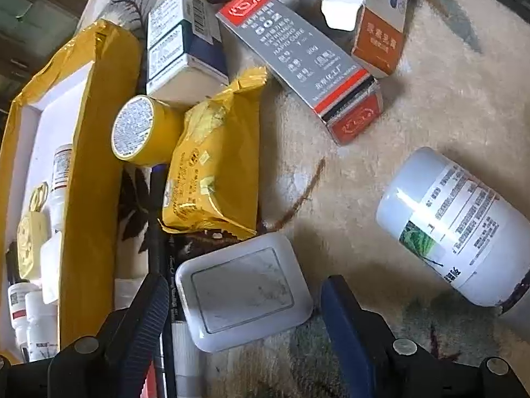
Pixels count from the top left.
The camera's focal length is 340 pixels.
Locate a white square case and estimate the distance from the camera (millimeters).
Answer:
column 242, row 290, 123mm
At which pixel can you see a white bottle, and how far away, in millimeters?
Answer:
column 476, row 238, 79mm
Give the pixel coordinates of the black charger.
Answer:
No black charger in view.
